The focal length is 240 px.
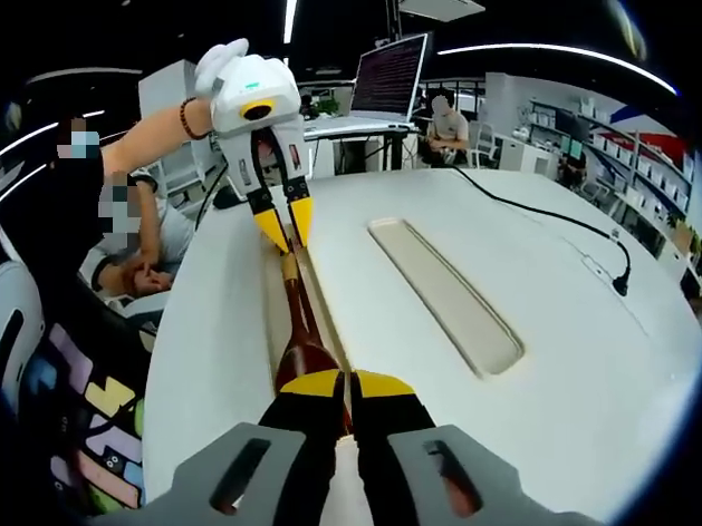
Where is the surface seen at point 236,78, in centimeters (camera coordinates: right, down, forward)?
(-8.3, -13.5, 11.8)

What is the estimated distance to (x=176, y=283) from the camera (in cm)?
22.8

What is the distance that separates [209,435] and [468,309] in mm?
229

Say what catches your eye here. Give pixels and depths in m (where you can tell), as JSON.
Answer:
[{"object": "black cable", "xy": [553, 215]}, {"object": "spoon", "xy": [301, 321], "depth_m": 0.170}]

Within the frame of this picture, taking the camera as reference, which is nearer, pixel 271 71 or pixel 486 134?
pixel 271 71

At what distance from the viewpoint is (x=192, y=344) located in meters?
0.163

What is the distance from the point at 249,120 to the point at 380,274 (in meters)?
0.187

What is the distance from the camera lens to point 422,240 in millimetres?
279

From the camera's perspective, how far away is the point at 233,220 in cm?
35.3

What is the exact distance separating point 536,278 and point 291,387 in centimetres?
28.3

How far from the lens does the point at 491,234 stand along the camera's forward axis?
11.70 inches

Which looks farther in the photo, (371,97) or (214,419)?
(371,97)

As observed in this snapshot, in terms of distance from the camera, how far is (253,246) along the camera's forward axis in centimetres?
28.3

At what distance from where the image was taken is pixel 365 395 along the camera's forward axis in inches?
3.19

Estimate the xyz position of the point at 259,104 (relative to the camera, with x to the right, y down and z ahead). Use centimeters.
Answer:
(-6.5, -11.5, 13.3)

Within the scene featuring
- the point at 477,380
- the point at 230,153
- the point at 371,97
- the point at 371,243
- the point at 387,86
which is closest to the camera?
the point at 477,380

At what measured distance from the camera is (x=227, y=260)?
0.858 feet

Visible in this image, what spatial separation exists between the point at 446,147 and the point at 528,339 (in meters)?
2.201
